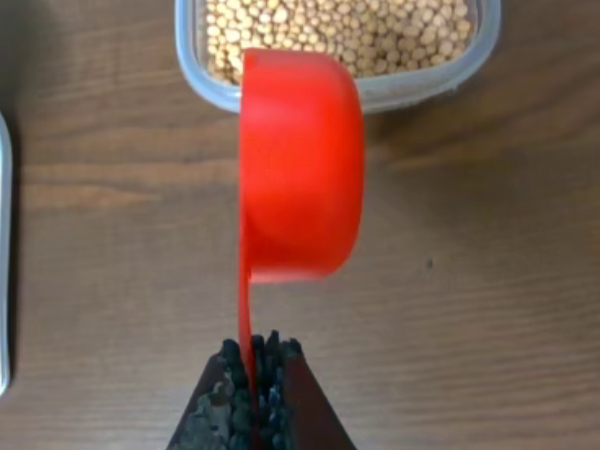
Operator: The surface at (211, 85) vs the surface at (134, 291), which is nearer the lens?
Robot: the surface at (211, 85)
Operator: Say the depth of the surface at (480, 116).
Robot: approximately 32.0cm
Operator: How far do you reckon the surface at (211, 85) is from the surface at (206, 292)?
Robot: approximately 12.3cm
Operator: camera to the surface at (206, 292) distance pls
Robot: approximately 31.2cm
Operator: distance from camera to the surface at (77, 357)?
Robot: approximately 31.1cm
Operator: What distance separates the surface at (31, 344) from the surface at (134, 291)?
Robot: approximately 7.4cm
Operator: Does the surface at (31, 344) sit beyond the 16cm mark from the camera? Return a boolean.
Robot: true
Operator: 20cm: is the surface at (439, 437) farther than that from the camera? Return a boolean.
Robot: true
